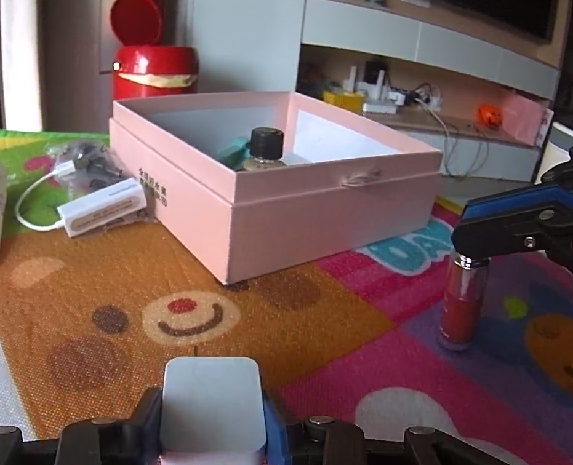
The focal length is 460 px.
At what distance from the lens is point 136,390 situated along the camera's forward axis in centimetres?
18.5

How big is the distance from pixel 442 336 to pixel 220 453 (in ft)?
0.554

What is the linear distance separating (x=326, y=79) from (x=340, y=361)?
2125 millimetres

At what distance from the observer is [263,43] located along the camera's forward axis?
1700 mm

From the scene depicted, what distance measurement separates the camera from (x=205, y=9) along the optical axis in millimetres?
1567

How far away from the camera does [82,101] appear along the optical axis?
1334 millimetres

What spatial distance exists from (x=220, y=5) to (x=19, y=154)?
139.1 centimetres

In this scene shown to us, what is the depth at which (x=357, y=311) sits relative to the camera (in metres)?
0.267

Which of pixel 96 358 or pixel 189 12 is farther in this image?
pixel 189 12

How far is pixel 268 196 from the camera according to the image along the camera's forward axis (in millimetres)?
257

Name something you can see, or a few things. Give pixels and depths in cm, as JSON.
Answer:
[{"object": "white USB charger plug", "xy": [211, 425], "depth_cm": 12.4}, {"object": "open pink box", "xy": [331, 210], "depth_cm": 29.4}, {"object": "red bin", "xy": [156, 68], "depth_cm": 118.7}]

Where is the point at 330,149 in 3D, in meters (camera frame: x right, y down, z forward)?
(0.045, -0.083, 0.458)

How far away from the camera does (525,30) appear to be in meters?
2.241

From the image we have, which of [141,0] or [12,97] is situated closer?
[12,97]

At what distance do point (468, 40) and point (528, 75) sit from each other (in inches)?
21.78

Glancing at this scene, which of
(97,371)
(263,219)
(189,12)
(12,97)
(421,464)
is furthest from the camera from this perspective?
(189,12)

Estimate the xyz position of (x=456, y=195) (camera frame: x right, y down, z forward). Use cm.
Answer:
(84.3, -19.5, 217.3)

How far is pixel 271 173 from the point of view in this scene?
25.2 centimetres
